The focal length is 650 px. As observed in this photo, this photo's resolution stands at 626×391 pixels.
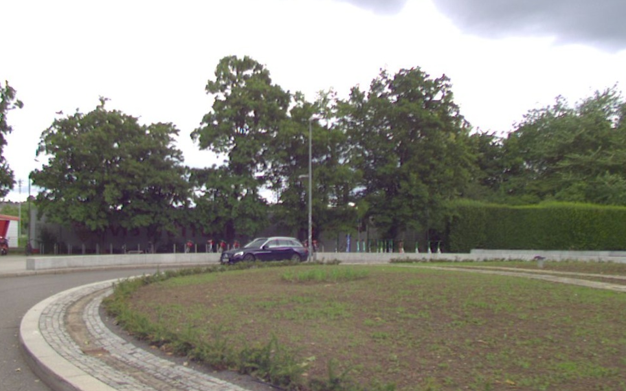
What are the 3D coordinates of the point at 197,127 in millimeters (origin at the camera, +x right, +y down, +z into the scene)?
(-9116, -5271, 50612)

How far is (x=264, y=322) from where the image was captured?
895 cm

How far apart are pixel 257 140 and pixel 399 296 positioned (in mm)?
39372

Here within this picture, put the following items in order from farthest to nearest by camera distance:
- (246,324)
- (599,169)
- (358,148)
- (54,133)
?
(599,169)
(358,148)
(54,133)
(246,324)

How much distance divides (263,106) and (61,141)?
1503cm

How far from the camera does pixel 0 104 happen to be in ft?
153

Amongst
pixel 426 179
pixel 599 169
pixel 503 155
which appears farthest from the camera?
pixel 503 155

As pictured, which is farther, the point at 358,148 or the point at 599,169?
the point at 599,169

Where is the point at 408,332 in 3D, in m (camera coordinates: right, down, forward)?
(1.08, 1.54, 7.64)

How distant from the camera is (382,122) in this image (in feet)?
164

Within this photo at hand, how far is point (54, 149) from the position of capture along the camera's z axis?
45.4m

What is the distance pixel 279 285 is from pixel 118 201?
32704mm

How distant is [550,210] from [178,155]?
95.0ft

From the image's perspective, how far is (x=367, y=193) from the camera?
53581 millimetres

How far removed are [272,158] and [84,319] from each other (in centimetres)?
3802

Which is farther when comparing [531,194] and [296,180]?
[531,194]

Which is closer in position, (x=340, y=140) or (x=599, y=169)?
(x=340, y=140)

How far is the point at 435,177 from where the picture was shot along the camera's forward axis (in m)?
50.8

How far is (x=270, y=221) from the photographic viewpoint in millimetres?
53519

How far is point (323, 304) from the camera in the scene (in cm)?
1042

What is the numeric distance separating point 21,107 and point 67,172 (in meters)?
7.02

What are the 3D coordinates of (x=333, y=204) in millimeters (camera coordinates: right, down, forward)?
(1502, 678, 51255)

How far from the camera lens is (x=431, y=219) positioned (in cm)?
5048
